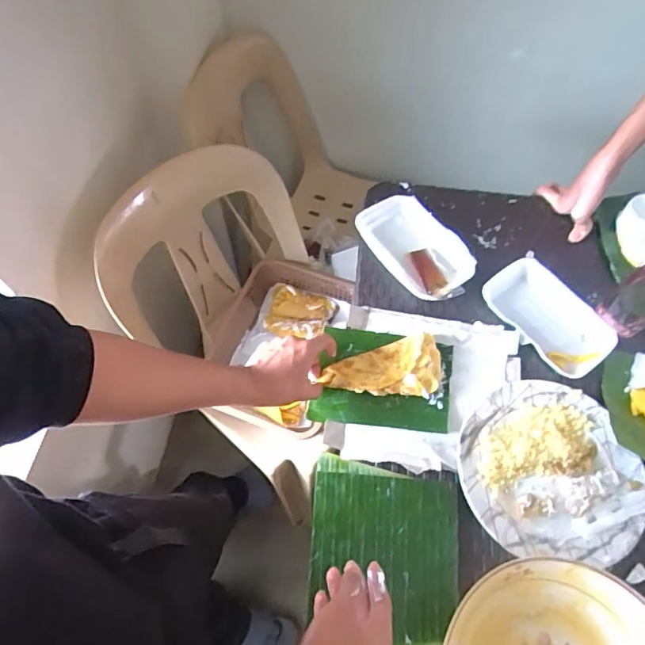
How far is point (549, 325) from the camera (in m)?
0.67
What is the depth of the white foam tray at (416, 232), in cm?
73.7
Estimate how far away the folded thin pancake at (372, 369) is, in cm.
63.5
